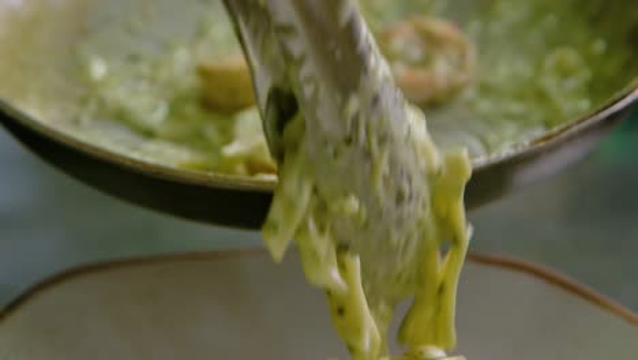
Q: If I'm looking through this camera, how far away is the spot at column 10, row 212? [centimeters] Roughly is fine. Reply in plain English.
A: Approximately 59 cm.
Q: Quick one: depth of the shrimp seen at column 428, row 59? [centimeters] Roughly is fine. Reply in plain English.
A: Somewhere near 59 cm.
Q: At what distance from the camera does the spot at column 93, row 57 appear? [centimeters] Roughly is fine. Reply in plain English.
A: Close to 61 cm.
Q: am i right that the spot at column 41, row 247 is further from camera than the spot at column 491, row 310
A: yes
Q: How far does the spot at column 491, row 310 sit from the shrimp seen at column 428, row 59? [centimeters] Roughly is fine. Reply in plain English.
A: Looks like 14 cm.
